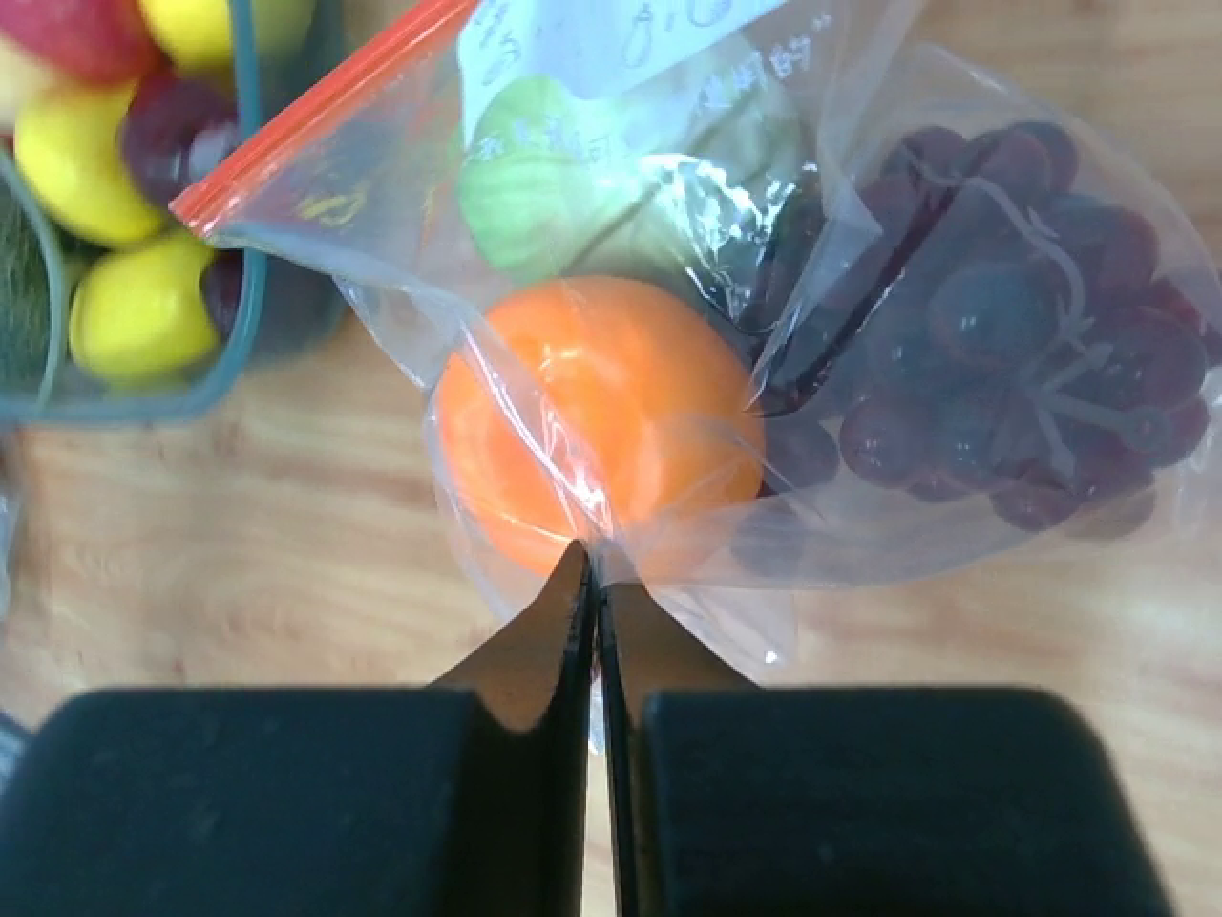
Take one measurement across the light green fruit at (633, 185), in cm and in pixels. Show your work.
Real size ≈ 4.4 cm
Endpoints: (617, 96), (650, 278)
Apparent size = √((650 − 617)² + (278 − 96)²) = 185 px
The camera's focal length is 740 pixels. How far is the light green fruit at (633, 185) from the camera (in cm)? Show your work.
Distance = focal length × real size ÷ apparent size = 740 × 4.4 ÷ 185 = 17.6 cm
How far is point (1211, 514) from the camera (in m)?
0.198
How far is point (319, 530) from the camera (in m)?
0.386
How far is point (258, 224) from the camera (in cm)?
23.0
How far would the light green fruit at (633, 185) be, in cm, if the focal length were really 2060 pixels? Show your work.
Distance = focal length × real size ÷ apparent size = 2060 × 4.4 ÷ 185 = 49.0 cm
